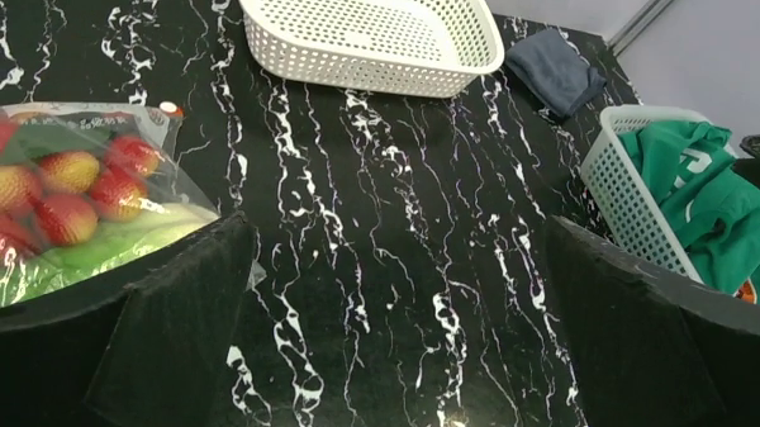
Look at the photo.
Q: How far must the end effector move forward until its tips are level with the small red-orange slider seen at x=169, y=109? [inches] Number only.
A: 11
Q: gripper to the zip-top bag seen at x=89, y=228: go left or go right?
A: left
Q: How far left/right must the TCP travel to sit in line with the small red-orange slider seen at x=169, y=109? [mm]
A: left 241
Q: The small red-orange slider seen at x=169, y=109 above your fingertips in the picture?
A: yes
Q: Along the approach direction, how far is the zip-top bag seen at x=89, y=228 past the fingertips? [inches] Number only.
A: 4
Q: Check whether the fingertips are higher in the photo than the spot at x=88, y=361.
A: yes
